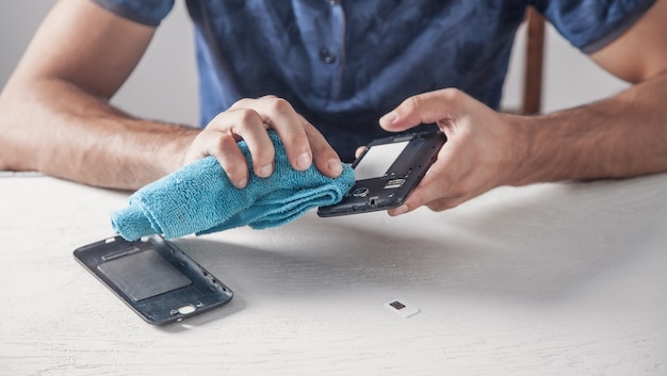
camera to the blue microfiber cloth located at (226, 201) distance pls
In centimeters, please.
113.7cm

